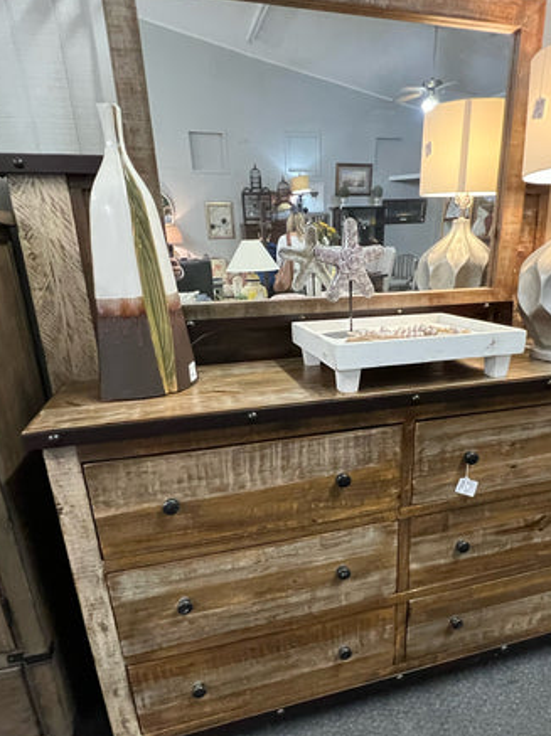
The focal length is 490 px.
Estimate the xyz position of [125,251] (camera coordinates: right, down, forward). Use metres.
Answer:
(-0.27, -0.21, 1.00)

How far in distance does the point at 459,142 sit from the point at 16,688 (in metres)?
1.73

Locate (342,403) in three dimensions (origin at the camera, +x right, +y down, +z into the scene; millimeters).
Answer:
(142, 78, 977)

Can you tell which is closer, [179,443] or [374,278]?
[179,443]

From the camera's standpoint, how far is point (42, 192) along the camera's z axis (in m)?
1.22

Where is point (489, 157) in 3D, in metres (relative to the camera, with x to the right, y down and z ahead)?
(0.62, -0.58, 1.41)

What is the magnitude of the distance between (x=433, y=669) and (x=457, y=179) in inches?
54.0

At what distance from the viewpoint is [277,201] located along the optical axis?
4.29ft

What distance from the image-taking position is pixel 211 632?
1.05 meters

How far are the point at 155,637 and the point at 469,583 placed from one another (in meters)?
0.79

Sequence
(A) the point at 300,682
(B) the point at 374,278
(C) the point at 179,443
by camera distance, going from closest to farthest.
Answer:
(C) the point at 179,443
(A) the point at 300,682
(B) the point at 374,278

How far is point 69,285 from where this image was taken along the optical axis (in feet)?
4.13

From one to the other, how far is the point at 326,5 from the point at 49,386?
3.83ft

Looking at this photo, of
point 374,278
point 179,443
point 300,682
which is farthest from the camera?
point 374,278

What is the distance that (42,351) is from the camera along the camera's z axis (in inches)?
51.8

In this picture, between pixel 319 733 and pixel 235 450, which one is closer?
pixel 235 450

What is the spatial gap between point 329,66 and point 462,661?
1.61m

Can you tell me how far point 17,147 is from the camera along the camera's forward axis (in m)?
1.31

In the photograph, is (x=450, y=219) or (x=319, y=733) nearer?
(x=319, y=733)

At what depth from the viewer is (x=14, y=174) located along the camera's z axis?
1198 millimetres

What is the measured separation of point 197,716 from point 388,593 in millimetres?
541

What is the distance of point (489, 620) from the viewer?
1.23 meters

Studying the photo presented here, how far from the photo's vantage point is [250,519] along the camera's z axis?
101 centimetres
